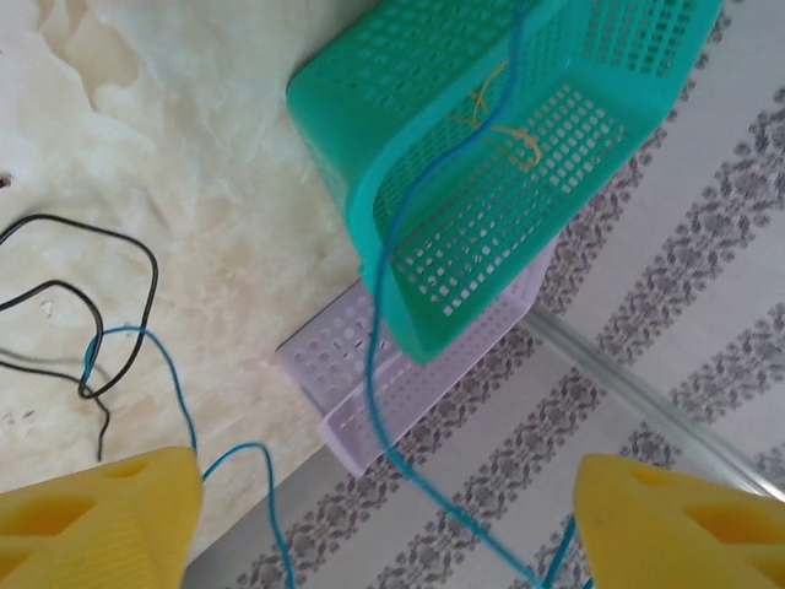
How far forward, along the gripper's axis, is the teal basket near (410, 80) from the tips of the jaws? 6.2 in in the pointing direction.
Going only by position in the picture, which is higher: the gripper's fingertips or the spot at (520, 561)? The gripper's fingertips are higher in the picture.
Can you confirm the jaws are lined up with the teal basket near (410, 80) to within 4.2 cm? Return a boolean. false
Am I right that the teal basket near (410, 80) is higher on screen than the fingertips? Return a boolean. True.
